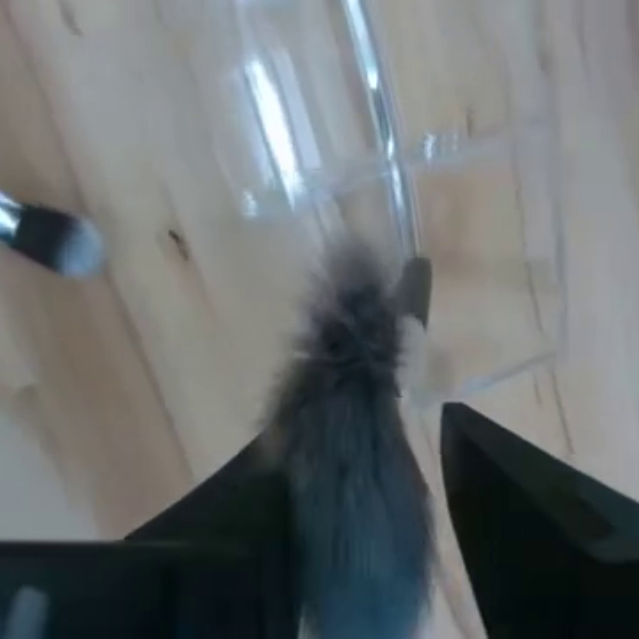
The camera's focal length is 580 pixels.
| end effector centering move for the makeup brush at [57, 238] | Left: 0.093 metres; up: 0.017 metres. |
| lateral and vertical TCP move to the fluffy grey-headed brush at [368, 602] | Left: 0.004 metres; down: 0.014 metres. |
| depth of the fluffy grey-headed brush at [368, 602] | 0.087 metres. |
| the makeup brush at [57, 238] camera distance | 0.178 metres. |
